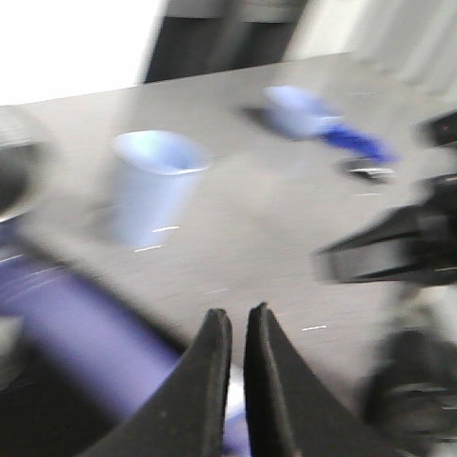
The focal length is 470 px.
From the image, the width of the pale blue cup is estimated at 3.3in.
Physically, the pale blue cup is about 5.0in in length.
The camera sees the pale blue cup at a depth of 18.3in.
